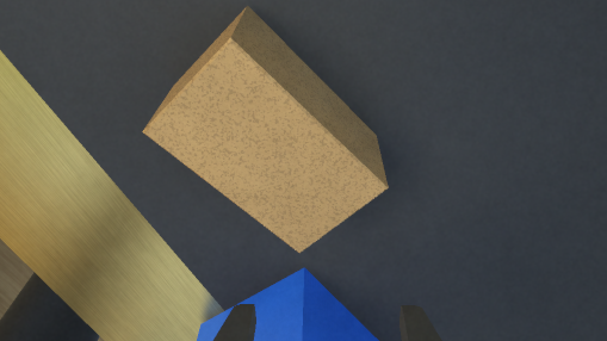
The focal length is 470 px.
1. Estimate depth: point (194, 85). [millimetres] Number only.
140
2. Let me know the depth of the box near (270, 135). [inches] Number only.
5.8
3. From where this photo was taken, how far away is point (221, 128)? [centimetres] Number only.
14.7
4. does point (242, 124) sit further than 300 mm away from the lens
no
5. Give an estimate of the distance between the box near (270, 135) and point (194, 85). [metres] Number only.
0.027
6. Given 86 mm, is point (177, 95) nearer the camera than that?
no
